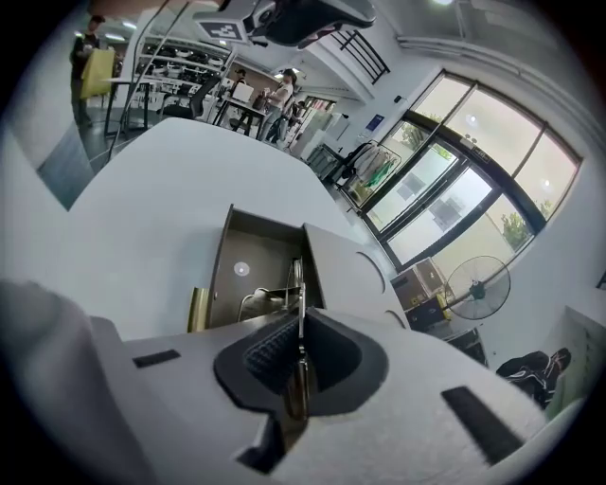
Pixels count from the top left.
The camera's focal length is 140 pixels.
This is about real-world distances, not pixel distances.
The direct distance between the spot at [325, 198] and the spot at [419, 237] works out to 2689 millimetres.
From the look of it, the spot at [419, 237] is 2196 millimetres from the camera.
In the comparison between the spot at [325, 198] and the spot at [417, 269], the closer to the camera is the spot at [325, 198].
